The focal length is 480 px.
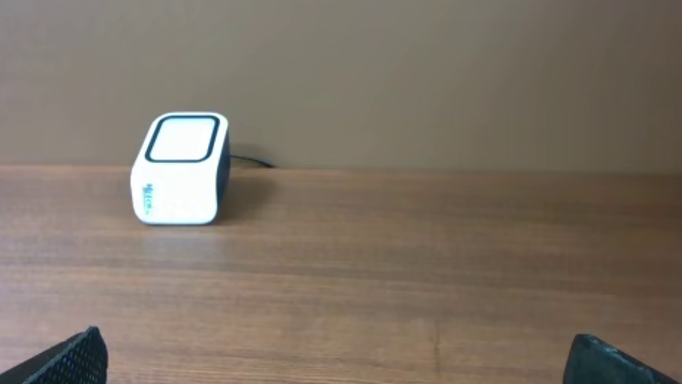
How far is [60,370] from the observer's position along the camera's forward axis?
3.12 inches

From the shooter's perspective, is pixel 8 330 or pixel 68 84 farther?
pixel 68 84

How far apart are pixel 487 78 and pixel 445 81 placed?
0.169ft

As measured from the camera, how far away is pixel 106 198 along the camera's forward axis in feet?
1.82

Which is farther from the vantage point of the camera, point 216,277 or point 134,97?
point 134,97

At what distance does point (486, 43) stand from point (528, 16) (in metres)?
0.05

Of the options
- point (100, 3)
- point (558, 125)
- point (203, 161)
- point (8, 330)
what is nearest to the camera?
point (8, 330)

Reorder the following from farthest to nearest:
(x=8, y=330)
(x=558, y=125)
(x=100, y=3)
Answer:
1. (x=558, y=125)
2. (x=100, y=3)
3. (x=8, y=330)

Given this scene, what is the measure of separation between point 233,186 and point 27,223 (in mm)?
225

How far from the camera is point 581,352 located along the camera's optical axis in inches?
3.54

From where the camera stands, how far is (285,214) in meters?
0.53

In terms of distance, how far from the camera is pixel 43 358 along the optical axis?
78 mm

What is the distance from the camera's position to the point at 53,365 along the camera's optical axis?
0.255 feet

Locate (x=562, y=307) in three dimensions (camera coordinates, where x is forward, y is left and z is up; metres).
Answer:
(0.389, -0.180, -0.093)

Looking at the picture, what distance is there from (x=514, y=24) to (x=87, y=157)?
0.58m

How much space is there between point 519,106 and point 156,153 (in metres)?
0.43

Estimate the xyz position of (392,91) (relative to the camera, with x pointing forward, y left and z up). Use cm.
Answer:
(59.1, -6.4, 12.5)

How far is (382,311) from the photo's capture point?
383mm

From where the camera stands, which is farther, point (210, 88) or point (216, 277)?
point (210, 88)

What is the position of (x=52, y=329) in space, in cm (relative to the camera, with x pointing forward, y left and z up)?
(36.2, 22.2, -10.5)

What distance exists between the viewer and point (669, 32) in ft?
1.79

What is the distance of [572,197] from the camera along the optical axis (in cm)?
56.3

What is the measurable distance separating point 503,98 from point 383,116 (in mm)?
150
